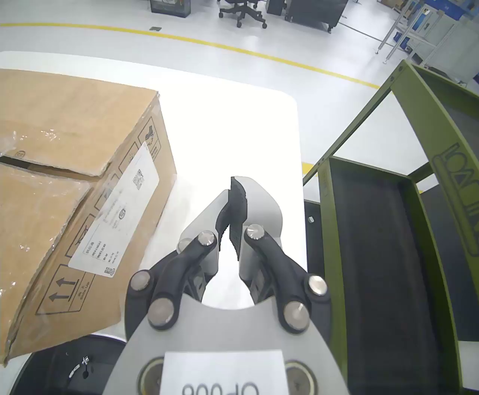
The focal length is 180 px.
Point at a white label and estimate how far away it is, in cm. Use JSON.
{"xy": [98, 254], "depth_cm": 15.9}
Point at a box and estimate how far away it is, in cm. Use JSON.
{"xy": [80, 211], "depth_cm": 12.9}
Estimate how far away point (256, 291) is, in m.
0.083
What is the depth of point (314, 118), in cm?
150.5
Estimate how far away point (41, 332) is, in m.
0.108
